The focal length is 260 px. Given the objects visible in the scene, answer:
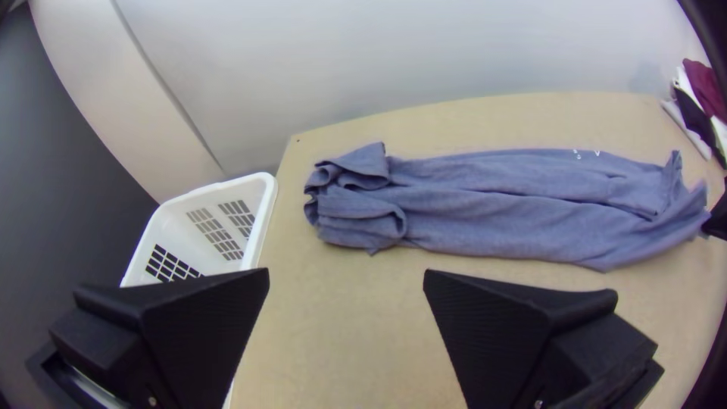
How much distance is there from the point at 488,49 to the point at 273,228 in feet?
1.892

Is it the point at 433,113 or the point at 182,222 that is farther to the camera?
the point at 182,222

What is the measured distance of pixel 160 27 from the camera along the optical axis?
427mm

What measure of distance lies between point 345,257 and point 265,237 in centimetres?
13.7

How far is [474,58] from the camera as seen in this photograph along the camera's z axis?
18.23 inches

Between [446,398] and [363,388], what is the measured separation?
7.9cm

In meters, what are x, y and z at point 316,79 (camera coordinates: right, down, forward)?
(-0.066, -0.307, 0.559)

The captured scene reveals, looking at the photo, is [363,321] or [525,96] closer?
[363,321]

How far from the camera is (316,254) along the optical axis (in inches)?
12.75

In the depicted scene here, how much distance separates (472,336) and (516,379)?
23 millimetres

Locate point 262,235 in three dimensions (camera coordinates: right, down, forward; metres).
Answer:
(-0.122, 0.039, 0.371)

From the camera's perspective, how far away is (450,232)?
0.275 metres

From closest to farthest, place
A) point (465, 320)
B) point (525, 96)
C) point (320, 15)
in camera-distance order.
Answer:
point (465, 320), point (525, 96), point (320, 15)

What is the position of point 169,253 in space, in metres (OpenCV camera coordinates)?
(-0.455, 0.113, 0.560)

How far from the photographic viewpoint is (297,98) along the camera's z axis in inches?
23.67

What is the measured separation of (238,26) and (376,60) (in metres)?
0.334

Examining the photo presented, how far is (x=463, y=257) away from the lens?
0.256 m

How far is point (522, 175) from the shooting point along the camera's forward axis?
26.7cm

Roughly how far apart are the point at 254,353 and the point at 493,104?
1.776 feet

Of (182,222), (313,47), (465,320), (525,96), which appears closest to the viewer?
(465,320)

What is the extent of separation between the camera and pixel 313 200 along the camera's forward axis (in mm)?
339

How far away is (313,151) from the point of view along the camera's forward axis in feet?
1.555

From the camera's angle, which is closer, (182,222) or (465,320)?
(465,320)
